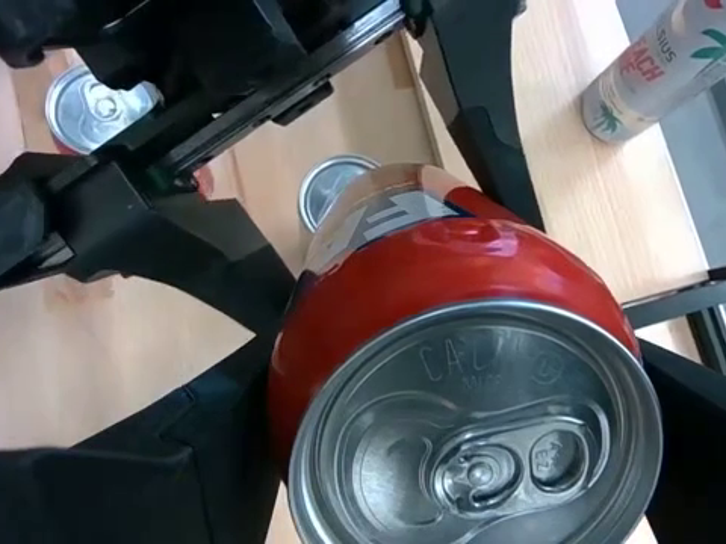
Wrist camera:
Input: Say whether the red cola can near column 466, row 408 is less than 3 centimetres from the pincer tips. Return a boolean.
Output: false
